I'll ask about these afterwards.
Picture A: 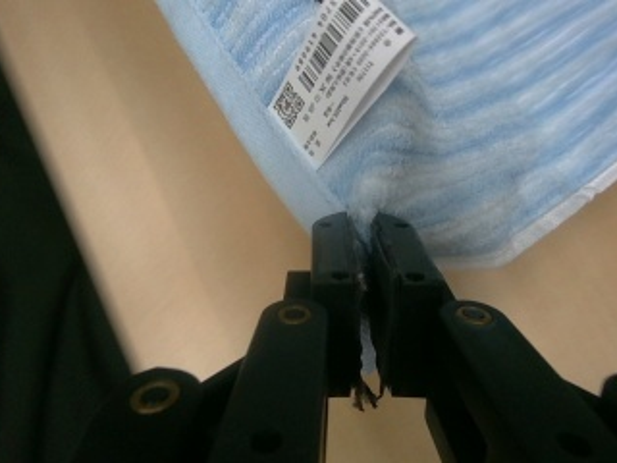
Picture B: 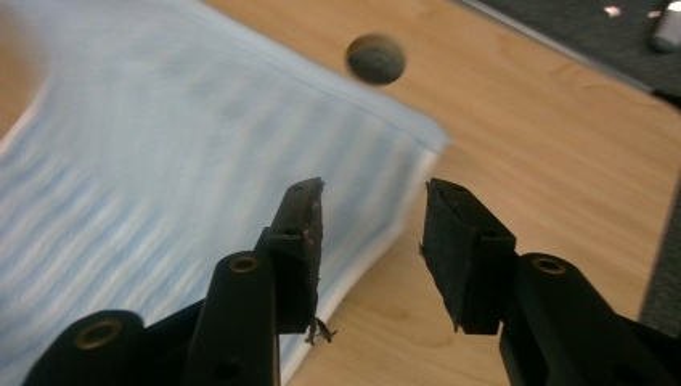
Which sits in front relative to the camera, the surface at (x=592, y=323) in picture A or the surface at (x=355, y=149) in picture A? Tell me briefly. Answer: The surface at (x=355, y=149) in picture A is closest.
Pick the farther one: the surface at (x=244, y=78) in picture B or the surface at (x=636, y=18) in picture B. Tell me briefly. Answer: It's the surface at (x=636, y=18) in picture B.
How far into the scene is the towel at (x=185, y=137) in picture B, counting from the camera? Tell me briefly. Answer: Looks like 262 millimetres.
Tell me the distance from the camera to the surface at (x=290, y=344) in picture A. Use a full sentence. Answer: The camera is 65 millimetres from the surface at (x=290, y=344) in picture A.
